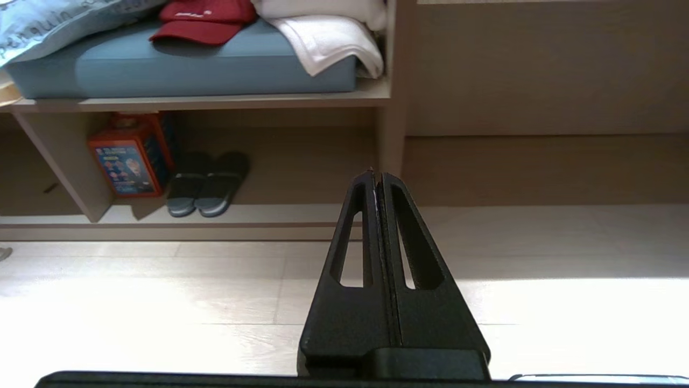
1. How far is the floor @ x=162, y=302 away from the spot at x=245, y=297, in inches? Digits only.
8.1
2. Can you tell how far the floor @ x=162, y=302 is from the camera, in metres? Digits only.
0.864
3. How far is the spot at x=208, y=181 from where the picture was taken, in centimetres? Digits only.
103.2
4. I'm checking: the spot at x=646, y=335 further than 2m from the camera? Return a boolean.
False
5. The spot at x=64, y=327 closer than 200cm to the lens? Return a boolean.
True
